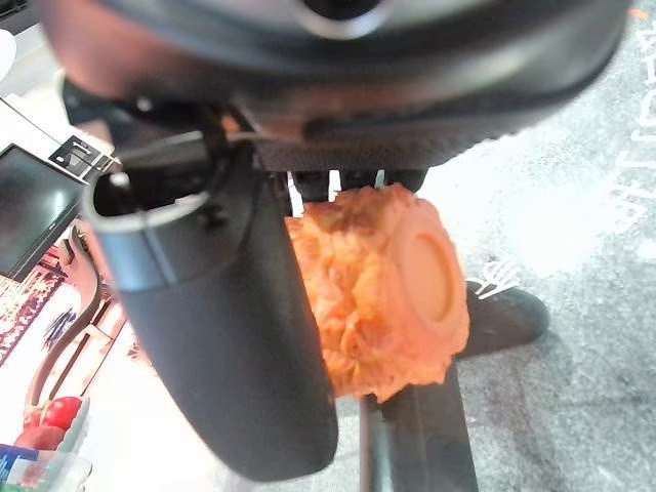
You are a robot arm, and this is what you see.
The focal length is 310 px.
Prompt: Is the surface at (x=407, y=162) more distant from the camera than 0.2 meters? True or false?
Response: False.

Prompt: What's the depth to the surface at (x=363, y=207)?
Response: Around 0.098 meters.

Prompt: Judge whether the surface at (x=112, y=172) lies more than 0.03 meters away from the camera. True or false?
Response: True.

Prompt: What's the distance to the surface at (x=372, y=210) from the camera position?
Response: Around 0.097 meters.

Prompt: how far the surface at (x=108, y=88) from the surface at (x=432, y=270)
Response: Around 0.091 meters.

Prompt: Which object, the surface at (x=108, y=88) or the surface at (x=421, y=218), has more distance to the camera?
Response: The surface at (x=421, y=218).

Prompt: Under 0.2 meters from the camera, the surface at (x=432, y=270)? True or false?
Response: True.

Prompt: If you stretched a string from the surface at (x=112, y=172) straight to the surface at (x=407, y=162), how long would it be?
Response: Around 0.056 meters.

